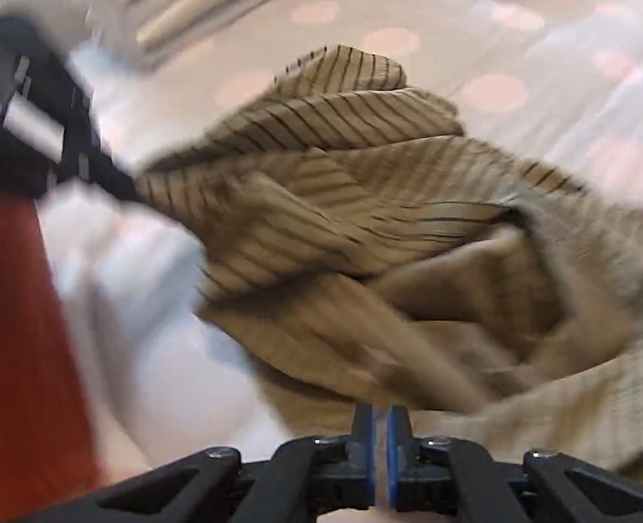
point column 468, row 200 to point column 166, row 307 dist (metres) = 0.243
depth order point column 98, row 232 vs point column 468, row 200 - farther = point column 98, row 232
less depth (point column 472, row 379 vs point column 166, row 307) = point column 472, row 379
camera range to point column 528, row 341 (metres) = 0.273
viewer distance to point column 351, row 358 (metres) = 0.291
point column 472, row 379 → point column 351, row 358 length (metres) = 0.074
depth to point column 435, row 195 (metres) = 0.322
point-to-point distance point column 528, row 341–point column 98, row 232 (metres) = 0.391
